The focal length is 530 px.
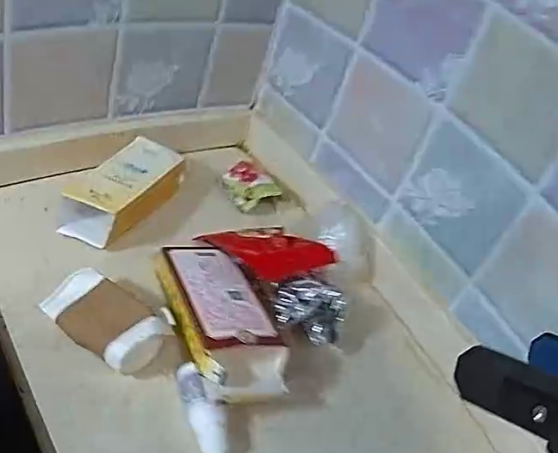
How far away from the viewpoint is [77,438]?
0.28 meters

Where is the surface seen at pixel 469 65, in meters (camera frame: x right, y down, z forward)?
(0.147, -0.121, 0.366)

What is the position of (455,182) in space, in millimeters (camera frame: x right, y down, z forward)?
(141, -38, 403)

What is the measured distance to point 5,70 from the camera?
1.181ft

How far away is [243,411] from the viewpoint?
0.34m

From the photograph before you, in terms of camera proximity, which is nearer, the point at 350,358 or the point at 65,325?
the point at 65,325

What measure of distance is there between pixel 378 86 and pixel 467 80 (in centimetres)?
8.7

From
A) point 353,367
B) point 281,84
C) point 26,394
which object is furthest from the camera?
point 281,84

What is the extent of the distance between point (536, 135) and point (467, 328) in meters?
0.17

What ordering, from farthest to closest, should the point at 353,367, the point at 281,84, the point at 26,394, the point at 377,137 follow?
the point at 281,84 > the point at 377,137 > the point at 353,367 > the point at 26,394

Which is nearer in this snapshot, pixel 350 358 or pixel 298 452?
pixel 298 452

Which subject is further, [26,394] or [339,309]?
[339,309]

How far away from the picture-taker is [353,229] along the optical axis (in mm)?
441

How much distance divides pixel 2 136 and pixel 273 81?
0.27 metres

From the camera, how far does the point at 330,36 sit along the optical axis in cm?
46.0

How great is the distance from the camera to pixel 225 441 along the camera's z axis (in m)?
0.30

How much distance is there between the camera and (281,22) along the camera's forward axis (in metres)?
0.50

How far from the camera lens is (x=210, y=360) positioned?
30.6 cm

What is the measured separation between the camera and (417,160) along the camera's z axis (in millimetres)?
427

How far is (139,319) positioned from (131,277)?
79mm

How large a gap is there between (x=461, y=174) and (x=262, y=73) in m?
0.24

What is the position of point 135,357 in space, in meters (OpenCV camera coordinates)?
(-0.089, 0.082, 0.316)

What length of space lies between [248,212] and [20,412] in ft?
0.91
